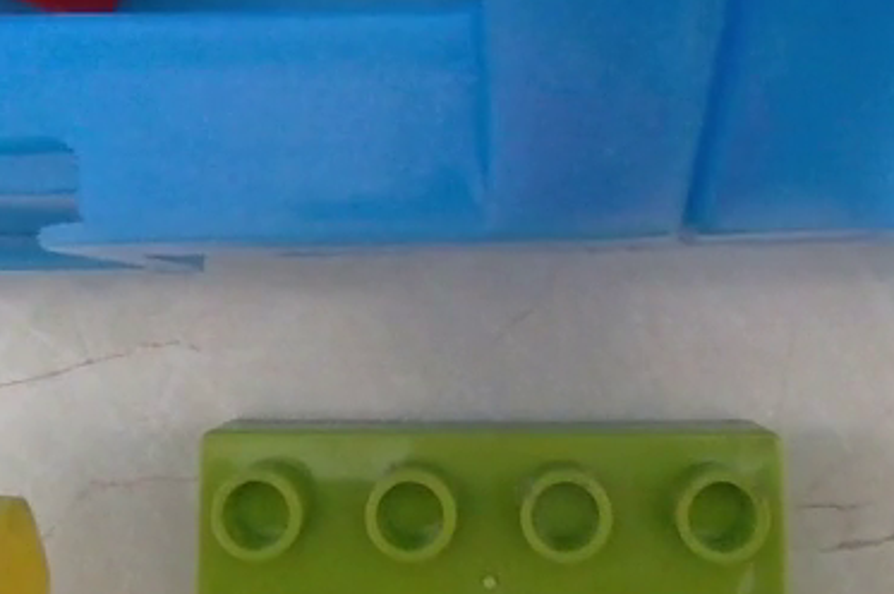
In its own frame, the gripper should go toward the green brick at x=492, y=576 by 0.001 meters to the right and 0.009 meters down.
